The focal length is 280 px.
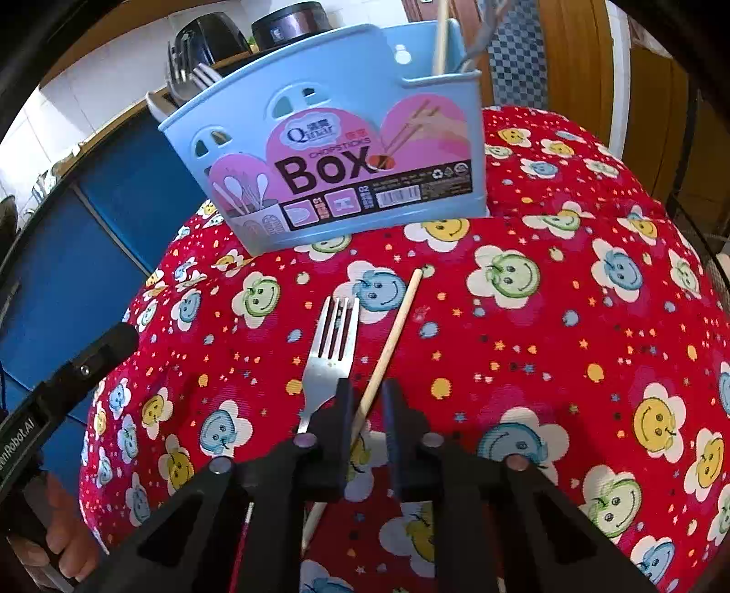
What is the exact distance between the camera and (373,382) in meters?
0.12

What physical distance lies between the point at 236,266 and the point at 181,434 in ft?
0.46

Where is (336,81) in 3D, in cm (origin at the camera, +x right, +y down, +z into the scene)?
(-1.4, -11.3, 9.9)

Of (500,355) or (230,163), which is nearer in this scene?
(500,355)

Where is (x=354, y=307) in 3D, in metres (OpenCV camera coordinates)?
(-0.006, -0.005, 0.149)

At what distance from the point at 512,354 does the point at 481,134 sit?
12.3 centimetres

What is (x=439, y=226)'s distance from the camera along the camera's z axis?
0.518 ft

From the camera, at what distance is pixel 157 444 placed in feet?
0.44

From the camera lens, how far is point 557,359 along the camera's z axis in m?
0.10

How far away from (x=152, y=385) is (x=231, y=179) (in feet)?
0.54

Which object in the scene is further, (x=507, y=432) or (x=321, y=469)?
(x=507, y=432)

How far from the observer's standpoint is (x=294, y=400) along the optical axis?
0.433 ft

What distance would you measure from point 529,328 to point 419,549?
0.11 m

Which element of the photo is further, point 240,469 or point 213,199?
point 213,199

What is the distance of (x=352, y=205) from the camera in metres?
0.16

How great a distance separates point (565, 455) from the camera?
0.08 metres

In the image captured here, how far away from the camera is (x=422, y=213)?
0.17 m

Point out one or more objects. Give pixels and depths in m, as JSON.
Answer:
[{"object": "wooden chopstick", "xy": [388, 351], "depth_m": 0.131}, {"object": "red smiley tablecloth", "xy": [548, 347], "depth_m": 0.108}, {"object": "metal fork", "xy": [331, 347], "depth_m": 0.142}, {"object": "light blue utensil box", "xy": [338, 151], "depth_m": 0.131}]
